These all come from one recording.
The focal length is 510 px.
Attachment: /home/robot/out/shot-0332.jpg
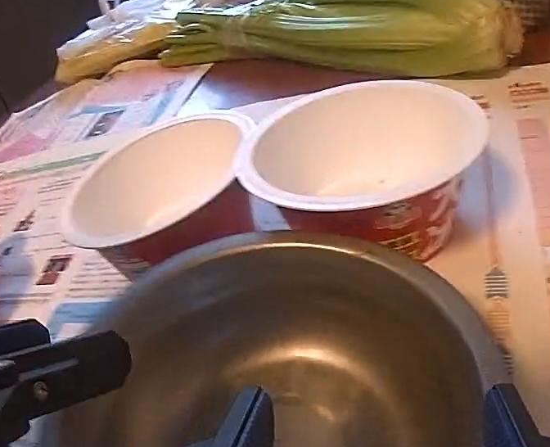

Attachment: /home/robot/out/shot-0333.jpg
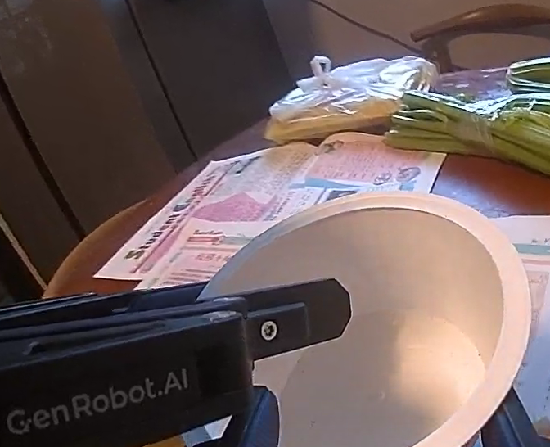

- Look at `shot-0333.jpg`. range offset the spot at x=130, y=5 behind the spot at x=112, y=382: 932 millimetres
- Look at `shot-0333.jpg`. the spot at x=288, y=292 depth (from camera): 139 millimetres
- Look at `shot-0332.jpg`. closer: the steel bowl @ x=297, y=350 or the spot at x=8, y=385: the spot at x=8, y=385
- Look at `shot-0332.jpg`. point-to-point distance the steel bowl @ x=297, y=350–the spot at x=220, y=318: 30 millimetres
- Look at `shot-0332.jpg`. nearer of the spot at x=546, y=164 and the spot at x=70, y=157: the spot at x=546, y=164
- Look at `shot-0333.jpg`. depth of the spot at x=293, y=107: 643 millimetres
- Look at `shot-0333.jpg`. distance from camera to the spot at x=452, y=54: 1327 millimetres
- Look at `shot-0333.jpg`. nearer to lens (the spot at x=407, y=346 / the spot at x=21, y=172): the spot at x=407, y=346
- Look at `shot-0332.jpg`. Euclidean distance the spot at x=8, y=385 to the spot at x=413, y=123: 207 millimetres
